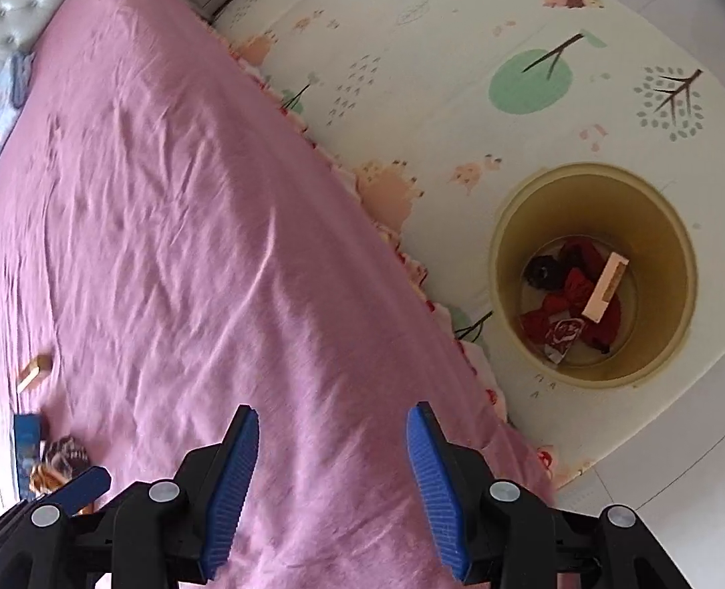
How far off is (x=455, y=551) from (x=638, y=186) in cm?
52.0

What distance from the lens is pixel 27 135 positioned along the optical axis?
2.616ft

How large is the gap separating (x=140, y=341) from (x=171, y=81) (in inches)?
13.85

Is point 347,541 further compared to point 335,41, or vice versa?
point 335,41

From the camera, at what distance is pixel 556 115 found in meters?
0.730

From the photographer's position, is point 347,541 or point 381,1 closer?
point 347,541

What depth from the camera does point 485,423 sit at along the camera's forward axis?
385mm

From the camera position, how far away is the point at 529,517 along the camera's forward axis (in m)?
0.067

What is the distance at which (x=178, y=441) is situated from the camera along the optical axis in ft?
1.087

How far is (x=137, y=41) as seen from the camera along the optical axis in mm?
532

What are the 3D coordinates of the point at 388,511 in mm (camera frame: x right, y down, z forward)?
(19, 143, 244)

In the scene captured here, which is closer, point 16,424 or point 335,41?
point 16,424

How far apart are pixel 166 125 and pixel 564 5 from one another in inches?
37.67

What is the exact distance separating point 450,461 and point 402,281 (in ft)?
1.234

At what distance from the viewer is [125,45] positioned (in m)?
0.553

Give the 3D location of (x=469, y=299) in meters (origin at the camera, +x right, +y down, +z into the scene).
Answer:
(0.202, 0.008, 0.759)

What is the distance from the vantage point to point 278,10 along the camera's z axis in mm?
1139

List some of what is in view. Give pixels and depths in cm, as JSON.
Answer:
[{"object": "bin", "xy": [595, 276], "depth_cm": 63.9}, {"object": "play mat", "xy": [534, 29], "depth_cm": 76.7}]
